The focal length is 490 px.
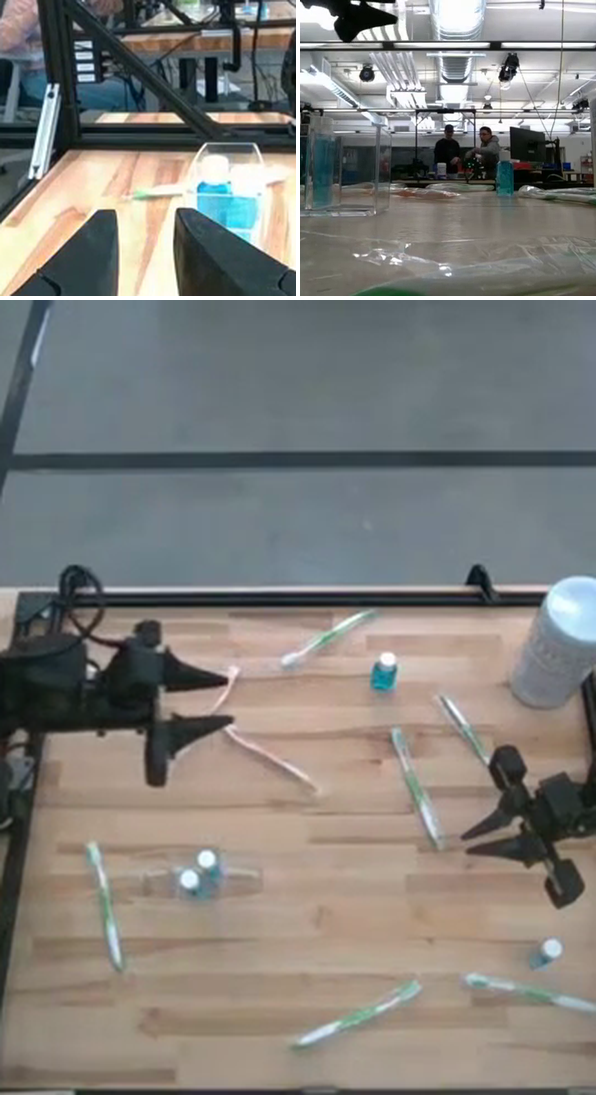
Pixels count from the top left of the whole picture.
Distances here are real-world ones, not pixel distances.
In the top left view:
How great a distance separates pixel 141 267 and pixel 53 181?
24.1 cm

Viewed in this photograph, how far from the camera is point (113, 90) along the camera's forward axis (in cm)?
189.9

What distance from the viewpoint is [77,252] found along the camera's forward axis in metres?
0.083

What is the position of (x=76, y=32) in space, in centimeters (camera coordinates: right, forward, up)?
(-10.7, 73.0, 17.0)

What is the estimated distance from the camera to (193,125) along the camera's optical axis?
72.3 cm

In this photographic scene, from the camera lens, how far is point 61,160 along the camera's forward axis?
2.423 feet

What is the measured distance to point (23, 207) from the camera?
0.598 metres

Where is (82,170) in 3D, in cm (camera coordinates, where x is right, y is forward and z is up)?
(-9.4, 69.6, -3.2)

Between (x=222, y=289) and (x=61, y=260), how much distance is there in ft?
0.086

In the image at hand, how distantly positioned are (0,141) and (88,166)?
19.3 cm

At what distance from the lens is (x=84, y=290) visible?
0.228 feet

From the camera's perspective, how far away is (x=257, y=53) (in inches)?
65.46

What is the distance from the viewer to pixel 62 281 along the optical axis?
7.2 cm

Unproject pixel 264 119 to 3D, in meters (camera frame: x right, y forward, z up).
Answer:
(0.188, 0.829, 0.047)

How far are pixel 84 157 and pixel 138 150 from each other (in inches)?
3.26

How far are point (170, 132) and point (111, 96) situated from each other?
3.752 feet

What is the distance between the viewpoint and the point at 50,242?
519 millimetres
